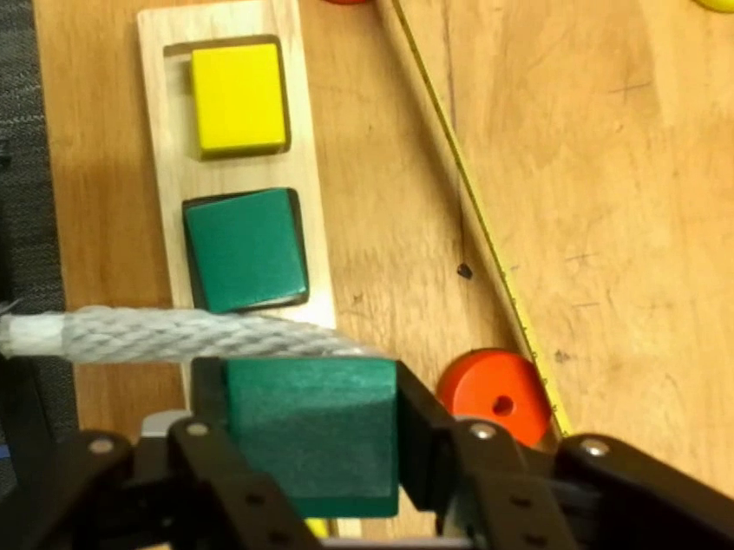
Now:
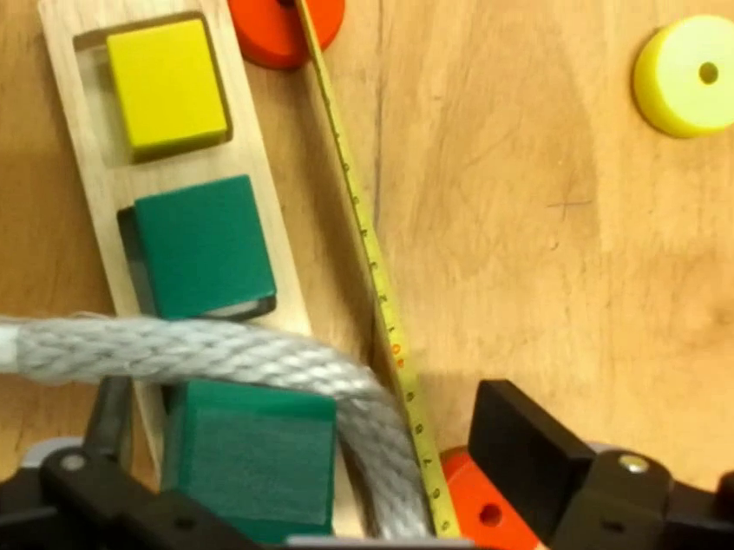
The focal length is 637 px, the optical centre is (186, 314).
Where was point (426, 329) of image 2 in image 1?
[509, 218]
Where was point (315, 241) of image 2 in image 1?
[402, 153]
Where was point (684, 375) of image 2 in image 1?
out of view
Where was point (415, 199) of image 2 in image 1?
[487, 103]
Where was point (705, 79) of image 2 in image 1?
out of view
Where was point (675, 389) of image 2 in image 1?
out of view
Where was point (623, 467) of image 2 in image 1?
on the gripper
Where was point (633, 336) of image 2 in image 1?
[700, 199]
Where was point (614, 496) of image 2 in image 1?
on the gripper
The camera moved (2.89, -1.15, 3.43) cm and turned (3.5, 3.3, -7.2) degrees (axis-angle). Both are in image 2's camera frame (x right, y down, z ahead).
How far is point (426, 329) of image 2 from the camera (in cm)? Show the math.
Same point in image 1: (509, 218)
Lens distortion: small
Corrected for the turn = (509, 218) rotated by (-3.5, -3.3, 7.2) degrees = (469, 297)
Shift in x = 469 − 426 = 43 px
Pixels from centre = 469 − 186 = 283 px
Depth = (focal length × move right − pixels from centre × move ahead) ÷ shift = (637 × 2.89 − 283 × 3.43) ÷ 43 = (1840.93 − 970.69) ÷ 43 = 870.24 ÷ 43 = 20.2 cm
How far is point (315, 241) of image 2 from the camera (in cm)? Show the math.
Same point in image 1: (402, 153)
Lens distortion: small
Corrected for the turn = (402, 153) rotated by (-3.5, -3.3, 7.2) degrees = (375, 221)
Shift in x = 375 − 315 = 60 px
Pixels from centre = 375 − 186 = 189 px
Depth = (focal length × move right − pixels from centre × move ahead) ÷ shift = (637 × 2.89 − 189 × 3.43) ÷ 60 = (1840.93 − 648.27) ÷ 60 = 1192.66 ÷ 60 = 19.9 cm
